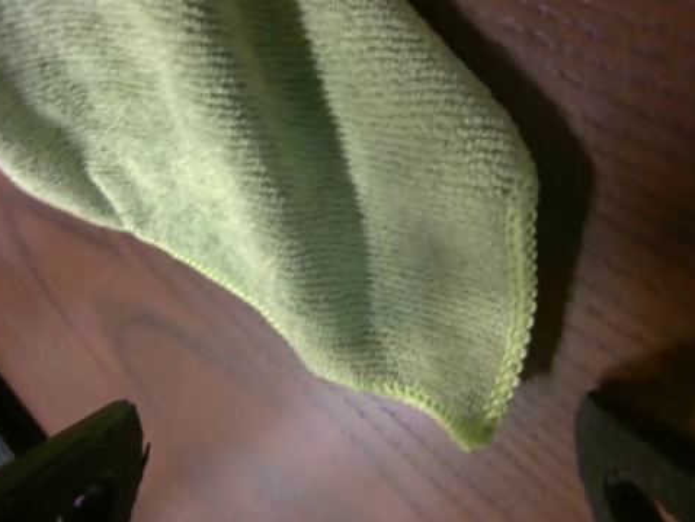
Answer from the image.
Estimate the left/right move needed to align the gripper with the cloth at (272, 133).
0.6 in to the left
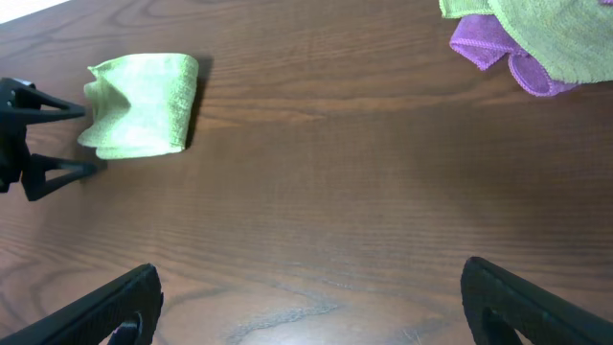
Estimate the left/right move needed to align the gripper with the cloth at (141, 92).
8.2 in to the left
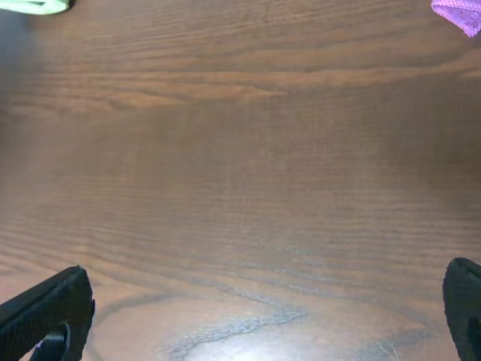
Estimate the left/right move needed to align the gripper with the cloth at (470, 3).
6.3 in to the right
